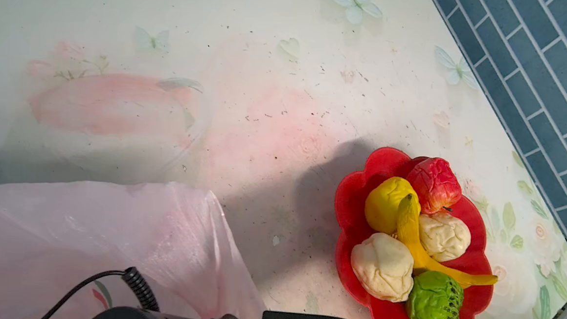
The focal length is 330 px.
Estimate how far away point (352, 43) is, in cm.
57.5
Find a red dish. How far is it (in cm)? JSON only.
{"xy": [387, 162], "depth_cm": 45.7}
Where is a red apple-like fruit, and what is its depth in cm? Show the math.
Location: (436, 185)
Endpoints: (423, 160), (445, 207)
Size in the image = √((445 - 423)² + (207 - 160)²) = 52 px
Physical size ≈ 6.6 cm
Distance from the camera = focal length × physical size / size in the image = 330 × 6.6 / 52 = 41.9 cm
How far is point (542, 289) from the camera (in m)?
0.58
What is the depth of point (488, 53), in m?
0.73
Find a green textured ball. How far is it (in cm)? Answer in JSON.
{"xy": [436, 299], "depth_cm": 40.2}
